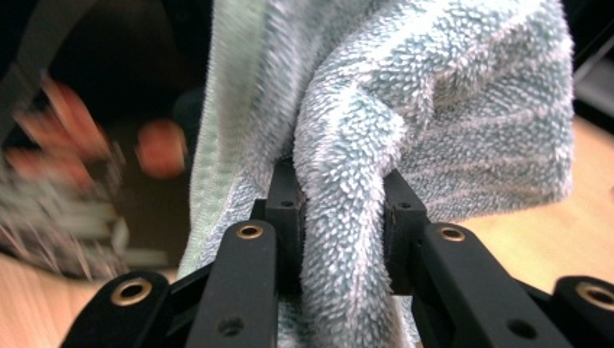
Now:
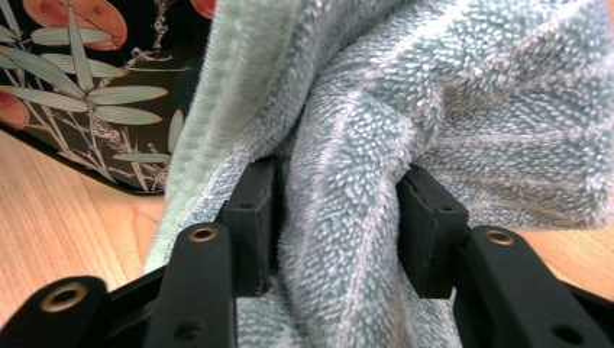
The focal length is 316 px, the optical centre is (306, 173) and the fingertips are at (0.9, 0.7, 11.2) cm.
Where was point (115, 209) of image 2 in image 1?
[58, 296]
